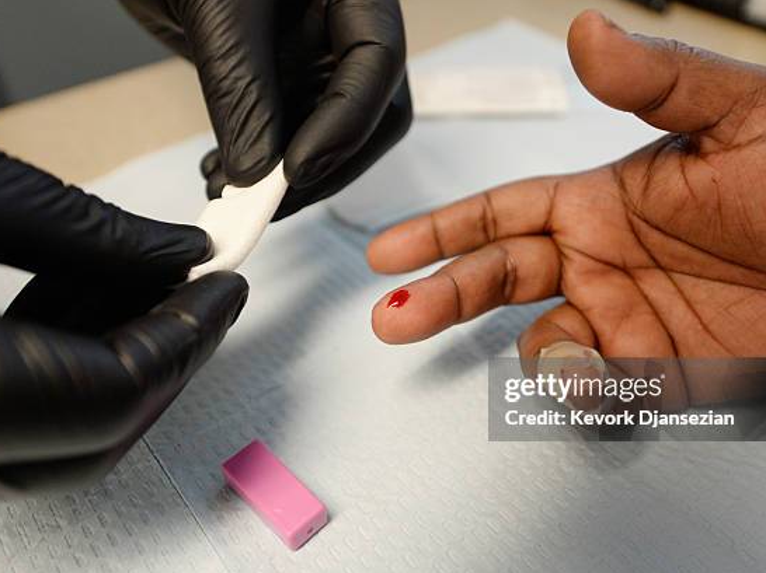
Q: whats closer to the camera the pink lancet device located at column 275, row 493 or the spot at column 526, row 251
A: the pink lancet device located at column 275, row 493
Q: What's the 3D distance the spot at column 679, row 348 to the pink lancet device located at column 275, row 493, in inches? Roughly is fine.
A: 5 inches
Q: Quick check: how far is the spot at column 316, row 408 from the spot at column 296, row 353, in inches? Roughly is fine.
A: 1 inch
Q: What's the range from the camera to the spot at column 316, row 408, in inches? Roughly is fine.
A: 10 inches
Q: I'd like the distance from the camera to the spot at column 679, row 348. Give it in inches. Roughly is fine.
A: 10 inches
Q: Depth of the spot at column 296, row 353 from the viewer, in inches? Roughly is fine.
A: 11 inches
